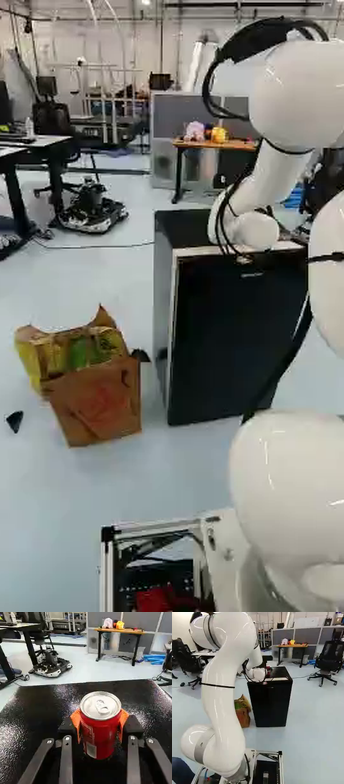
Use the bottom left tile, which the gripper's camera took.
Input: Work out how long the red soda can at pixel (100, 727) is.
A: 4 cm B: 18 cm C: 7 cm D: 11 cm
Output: D
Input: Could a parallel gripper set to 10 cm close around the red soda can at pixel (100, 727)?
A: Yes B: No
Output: A
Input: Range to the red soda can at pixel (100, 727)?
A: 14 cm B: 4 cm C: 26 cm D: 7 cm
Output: A
